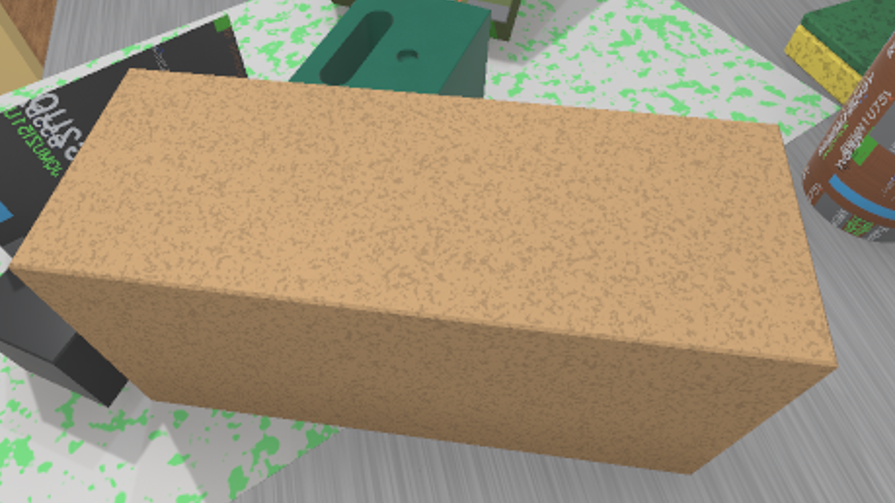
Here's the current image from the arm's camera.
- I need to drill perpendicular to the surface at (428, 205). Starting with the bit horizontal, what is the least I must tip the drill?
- Approx. 90°.
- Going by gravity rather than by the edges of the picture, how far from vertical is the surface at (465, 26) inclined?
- Approx. 89°.
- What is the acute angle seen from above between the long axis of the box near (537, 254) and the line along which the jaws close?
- Approx. 9°.
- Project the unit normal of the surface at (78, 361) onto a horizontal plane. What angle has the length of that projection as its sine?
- Approx. 90°.
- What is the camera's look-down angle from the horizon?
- Approx. 56°.
